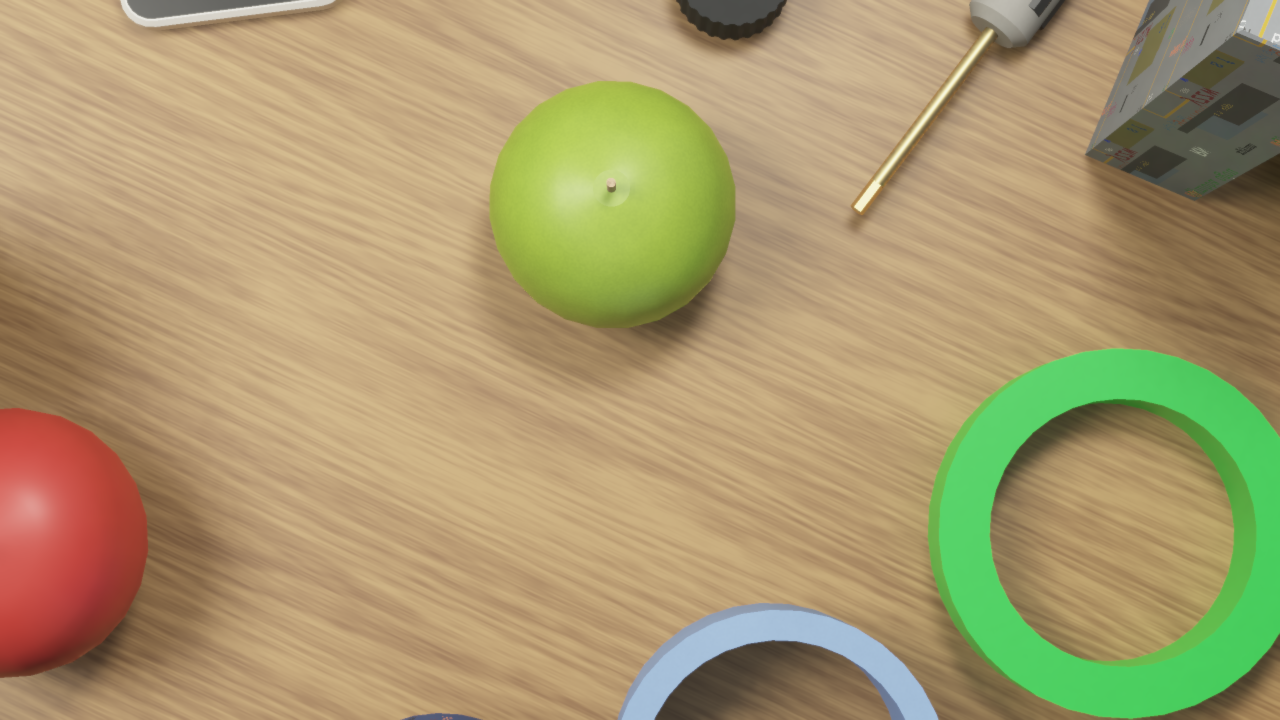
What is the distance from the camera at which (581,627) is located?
0.648m

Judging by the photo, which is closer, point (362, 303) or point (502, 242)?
point (502, 242)

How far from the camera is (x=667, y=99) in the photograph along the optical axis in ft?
2.008

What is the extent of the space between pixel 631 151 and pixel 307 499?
0.148 meters

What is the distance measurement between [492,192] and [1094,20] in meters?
0.191

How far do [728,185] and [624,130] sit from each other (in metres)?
0.035

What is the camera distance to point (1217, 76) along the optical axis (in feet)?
1.733

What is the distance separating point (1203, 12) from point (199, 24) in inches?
11.54

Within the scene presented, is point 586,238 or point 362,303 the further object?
point 362,303

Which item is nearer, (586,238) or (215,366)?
(586,238)

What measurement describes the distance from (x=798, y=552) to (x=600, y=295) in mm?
105

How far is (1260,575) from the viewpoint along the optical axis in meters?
0.626

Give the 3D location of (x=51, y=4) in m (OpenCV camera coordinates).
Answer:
(-0.176, -0.107, 0.661)

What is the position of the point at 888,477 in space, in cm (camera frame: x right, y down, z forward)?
(7.3, 3.5, 65.2)

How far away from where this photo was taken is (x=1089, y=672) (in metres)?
0.624

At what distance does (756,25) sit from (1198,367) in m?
0.162

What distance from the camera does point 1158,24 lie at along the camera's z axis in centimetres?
61.9

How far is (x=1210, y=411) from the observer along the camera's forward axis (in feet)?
2.064

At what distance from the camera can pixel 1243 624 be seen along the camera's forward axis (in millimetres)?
625

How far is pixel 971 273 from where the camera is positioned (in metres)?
0.656

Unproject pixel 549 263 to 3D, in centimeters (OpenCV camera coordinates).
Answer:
(-2.5, -2.6, 60.1)
